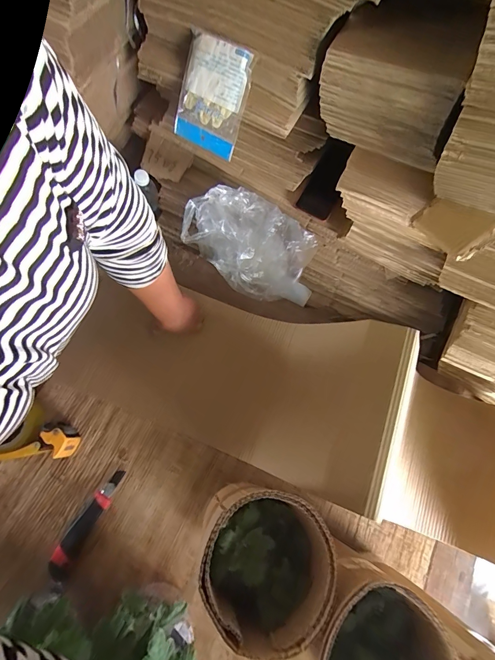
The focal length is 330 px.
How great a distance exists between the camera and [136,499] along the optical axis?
604 millimetres

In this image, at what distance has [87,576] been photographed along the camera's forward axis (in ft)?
1.773

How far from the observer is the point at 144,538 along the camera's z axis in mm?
582

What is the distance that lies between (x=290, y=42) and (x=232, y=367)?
22.31 inches

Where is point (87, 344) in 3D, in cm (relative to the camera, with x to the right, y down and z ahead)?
(-32.8, 3.0, 66.9)

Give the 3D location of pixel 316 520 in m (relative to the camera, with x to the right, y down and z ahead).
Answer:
(0.069, 0.189, 0.325)

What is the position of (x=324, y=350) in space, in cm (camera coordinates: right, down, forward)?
(14.6, 3.9, 61.6)

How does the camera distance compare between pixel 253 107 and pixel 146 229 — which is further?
pixel 253 107

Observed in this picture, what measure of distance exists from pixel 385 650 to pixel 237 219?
67.3 cm

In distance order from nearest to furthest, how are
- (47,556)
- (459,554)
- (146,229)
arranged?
(146,229), (47,556), (459,554)

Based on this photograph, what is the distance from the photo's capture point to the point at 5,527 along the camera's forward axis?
0.563m

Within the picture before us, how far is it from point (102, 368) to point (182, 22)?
25.46 inches

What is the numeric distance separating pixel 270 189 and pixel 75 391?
1.879 ft

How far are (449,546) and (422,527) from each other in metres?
0.055

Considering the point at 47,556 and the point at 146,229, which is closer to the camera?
the point at 146,229

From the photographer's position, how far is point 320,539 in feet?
1.051

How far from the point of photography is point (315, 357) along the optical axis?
62.3 cm

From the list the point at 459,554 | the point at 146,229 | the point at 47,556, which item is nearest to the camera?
the point at 146,229

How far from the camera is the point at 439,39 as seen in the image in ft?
1.463

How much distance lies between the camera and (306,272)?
770 millimetres

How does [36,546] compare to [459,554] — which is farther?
[459,554]

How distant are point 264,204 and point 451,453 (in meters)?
0.631

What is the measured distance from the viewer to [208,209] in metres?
0.650
